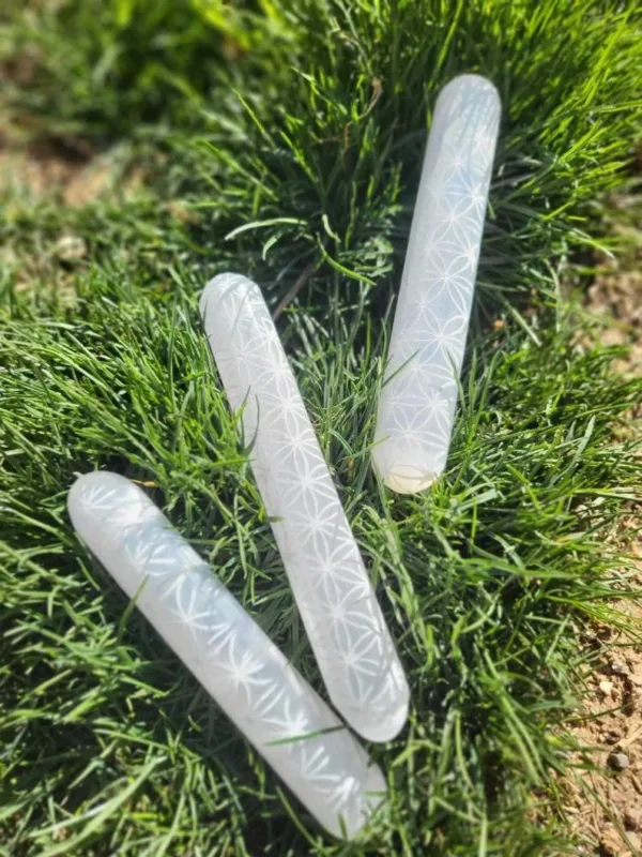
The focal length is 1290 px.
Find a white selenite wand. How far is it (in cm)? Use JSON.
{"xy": [304, 512], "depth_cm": 39.5}
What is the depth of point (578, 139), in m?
0.466
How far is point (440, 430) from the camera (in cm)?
41.1
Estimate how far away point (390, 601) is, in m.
0.413
